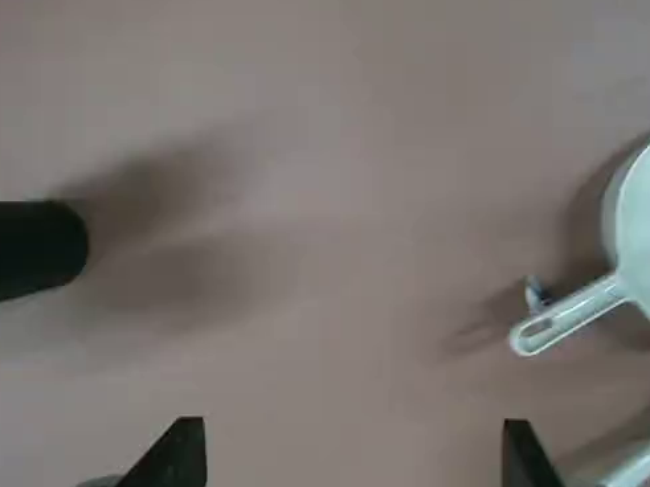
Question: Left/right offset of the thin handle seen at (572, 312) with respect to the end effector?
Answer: 7 inches right

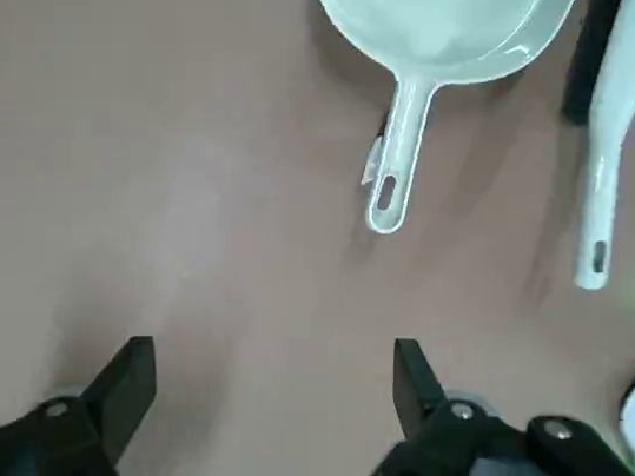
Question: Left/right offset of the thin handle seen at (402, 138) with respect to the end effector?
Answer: 3 inches right

